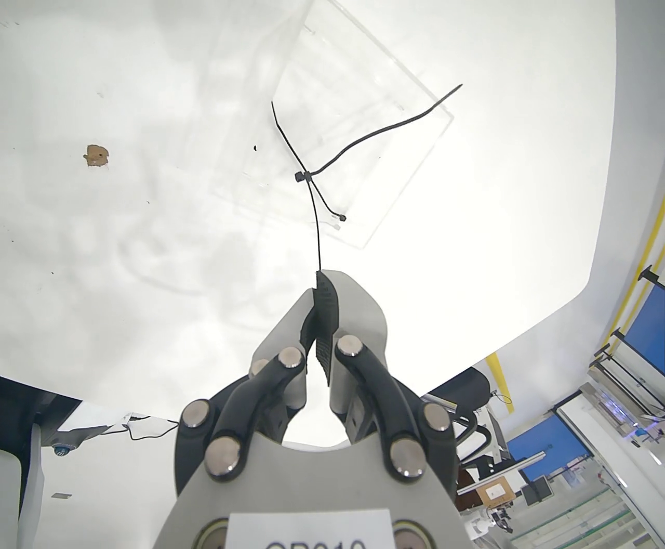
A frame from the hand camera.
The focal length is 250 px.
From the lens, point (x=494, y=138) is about 199 millimeters away.
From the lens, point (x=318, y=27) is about 131 millimeters away.
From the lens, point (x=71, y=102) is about 121 millimeters away.
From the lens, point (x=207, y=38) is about 122 millimeters away.
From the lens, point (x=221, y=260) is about 202 millimeters away.
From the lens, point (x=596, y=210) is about 290 millimeters away.
